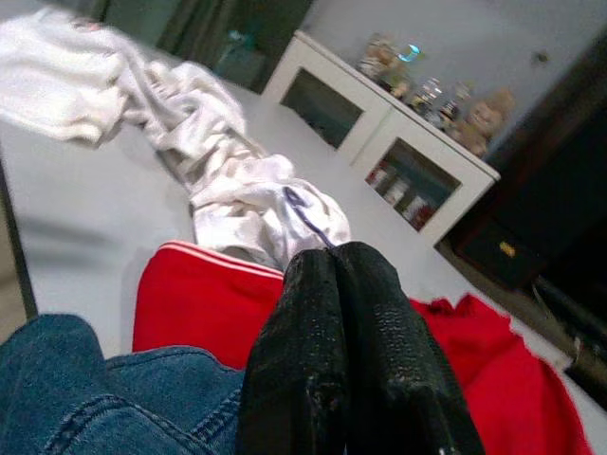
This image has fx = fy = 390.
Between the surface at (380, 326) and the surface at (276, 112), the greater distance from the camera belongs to the surface at (276, 112).
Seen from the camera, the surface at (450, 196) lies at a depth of 116.2 cm.
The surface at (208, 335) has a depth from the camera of 23.6 cm.
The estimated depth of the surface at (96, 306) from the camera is 21.7 cm.
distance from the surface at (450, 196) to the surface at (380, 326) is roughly 118.6 cm
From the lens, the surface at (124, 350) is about 20.1 cm away.
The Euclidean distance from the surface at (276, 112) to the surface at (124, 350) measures 79.0 cm.
